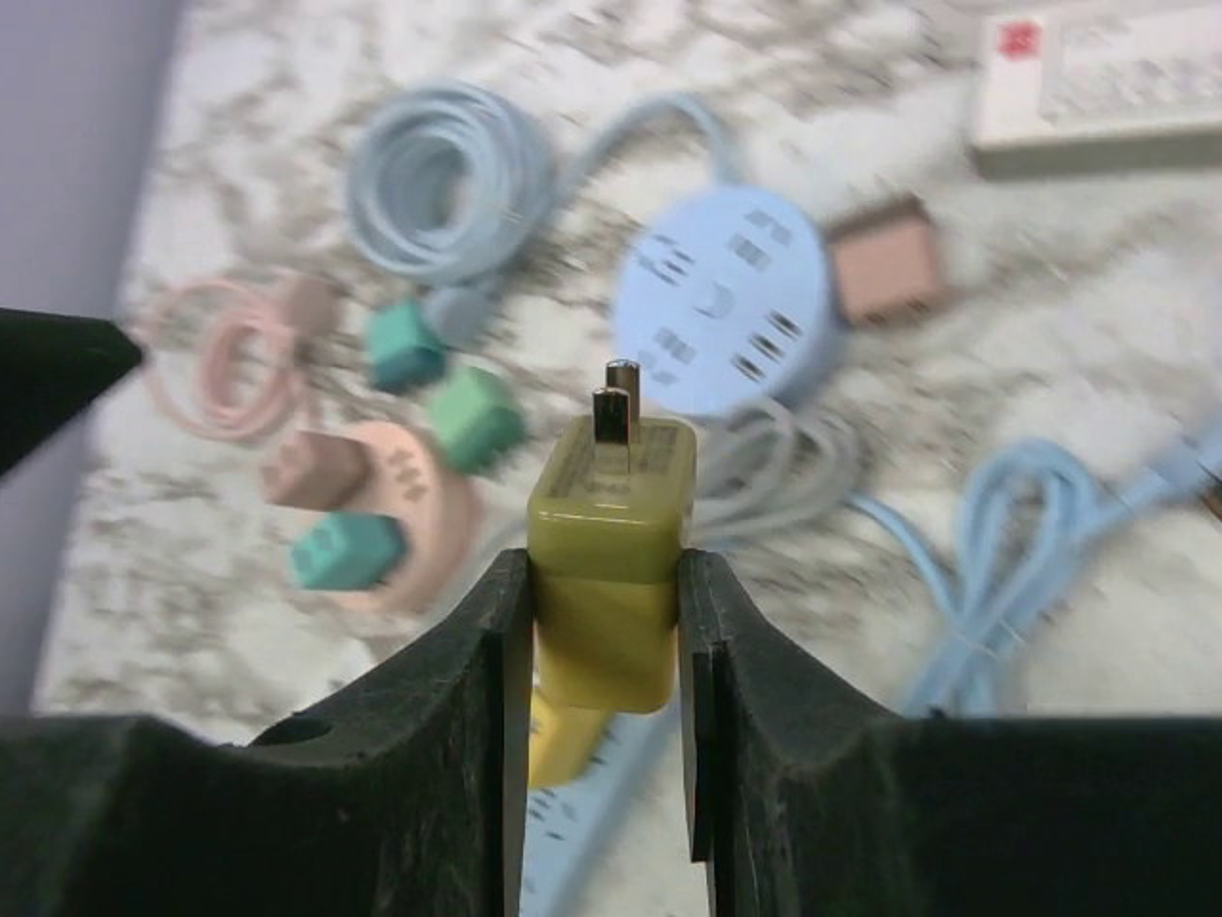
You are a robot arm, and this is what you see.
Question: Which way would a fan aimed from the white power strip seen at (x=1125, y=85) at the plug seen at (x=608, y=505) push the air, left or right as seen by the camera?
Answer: left

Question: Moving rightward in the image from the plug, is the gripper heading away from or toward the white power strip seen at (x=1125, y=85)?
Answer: toward

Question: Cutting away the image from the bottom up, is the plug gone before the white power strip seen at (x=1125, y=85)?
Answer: yes

